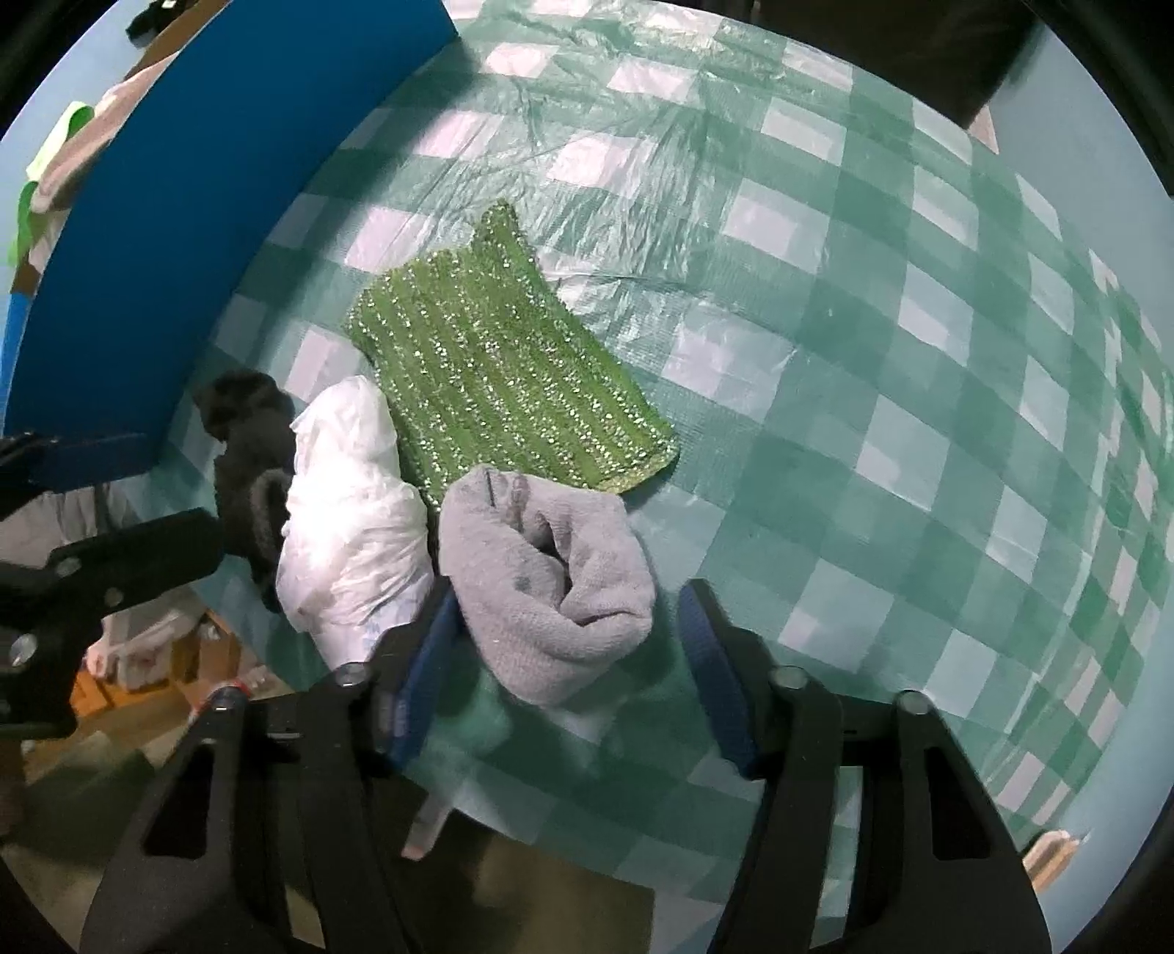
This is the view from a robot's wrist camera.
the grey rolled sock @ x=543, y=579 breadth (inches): 2
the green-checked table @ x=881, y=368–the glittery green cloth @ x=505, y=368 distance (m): 0.12
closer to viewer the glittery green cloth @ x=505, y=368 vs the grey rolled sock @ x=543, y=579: grey rolled sock
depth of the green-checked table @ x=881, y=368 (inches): 5
